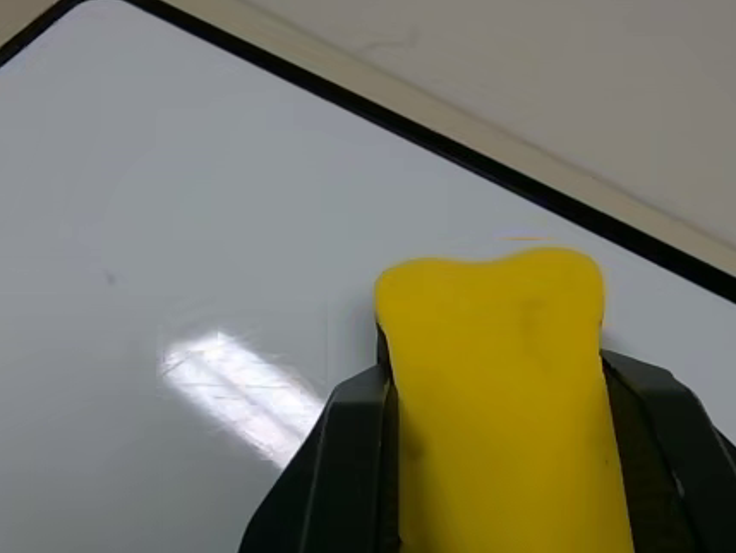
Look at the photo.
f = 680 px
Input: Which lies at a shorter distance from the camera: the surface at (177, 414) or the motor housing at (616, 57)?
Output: not visible
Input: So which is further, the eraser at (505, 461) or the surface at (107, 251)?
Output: the surface at (107, 251)
